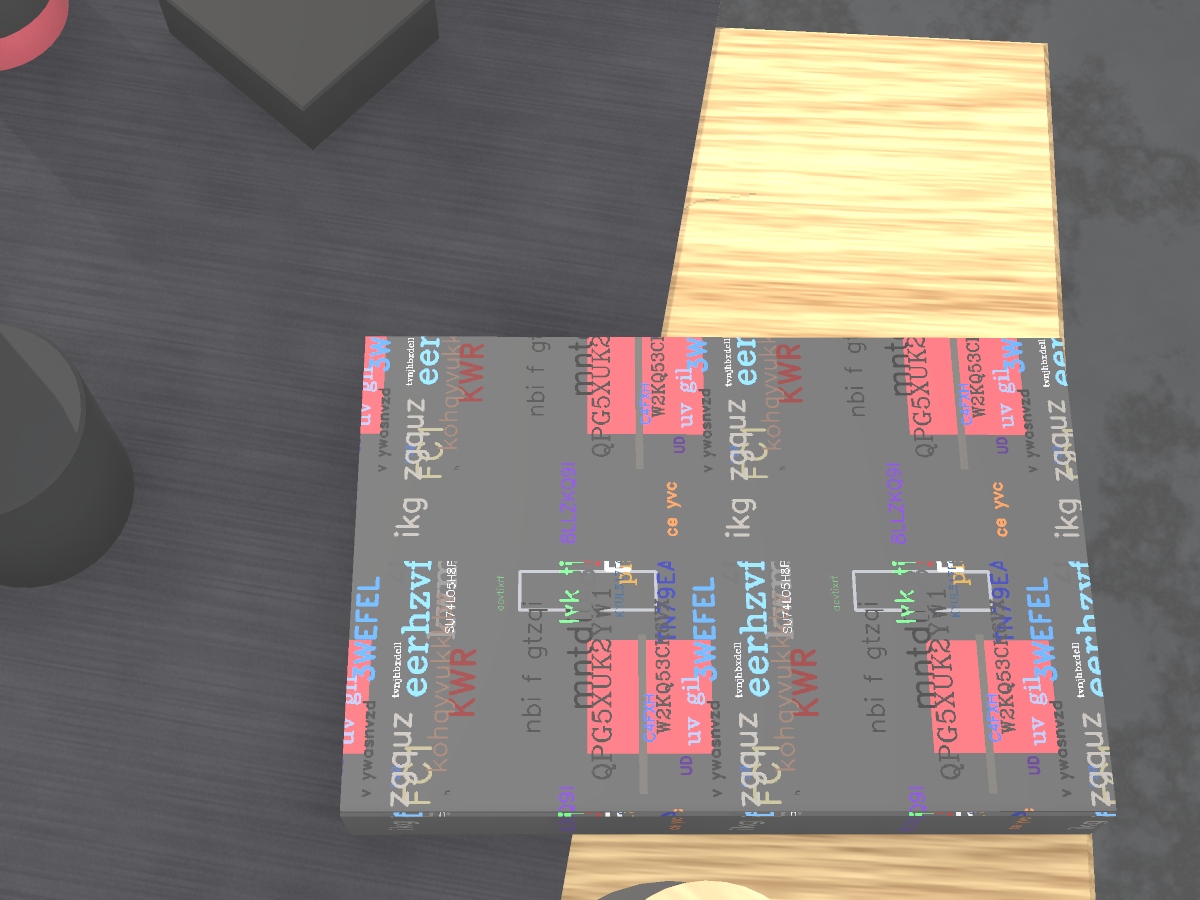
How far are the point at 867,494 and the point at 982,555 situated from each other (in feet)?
0.112

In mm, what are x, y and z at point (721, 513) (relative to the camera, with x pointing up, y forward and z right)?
(-17, 471, 32)

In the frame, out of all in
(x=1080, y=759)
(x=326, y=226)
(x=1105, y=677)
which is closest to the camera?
(x=1080, y=759)

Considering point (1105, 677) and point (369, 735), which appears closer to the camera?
point (369, 735)

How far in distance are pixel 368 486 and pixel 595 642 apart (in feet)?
0.244

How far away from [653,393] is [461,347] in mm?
55

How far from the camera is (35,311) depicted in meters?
0.521

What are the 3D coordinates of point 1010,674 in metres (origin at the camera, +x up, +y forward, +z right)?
(-0.058, 0.455, 0.105)

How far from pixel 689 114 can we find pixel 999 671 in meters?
0.201

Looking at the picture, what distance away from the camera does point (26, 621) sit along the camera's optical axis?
1.587 feet

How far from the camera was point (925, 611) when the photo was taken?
461 mm

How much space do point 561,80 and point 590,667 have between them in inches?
7.80

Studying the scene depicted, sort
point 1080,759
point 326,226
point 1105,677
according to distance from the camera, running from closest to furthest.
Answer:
point 1080,759
point 326,226
point 1105,677

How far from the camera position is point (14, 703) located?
0.475 meters

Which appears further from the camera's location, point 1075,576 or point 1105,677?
point 1105,677

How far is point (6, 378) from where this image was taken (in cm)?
45.2

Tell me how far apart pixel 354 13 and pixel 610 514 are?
18.0 centimetres

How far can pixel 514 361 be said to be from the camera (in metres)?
0.488

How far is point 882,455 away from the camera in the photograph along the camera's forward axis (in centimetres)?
47.8

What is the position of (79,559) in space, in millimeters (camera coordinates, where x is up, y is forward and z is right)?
(-30, 482, -141)

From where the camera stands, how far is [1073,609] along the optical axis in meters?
0.462

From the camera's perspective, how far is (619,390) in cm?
48.5

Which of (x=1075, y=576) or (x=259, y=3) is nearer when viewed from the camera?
(x=1075, y=576)
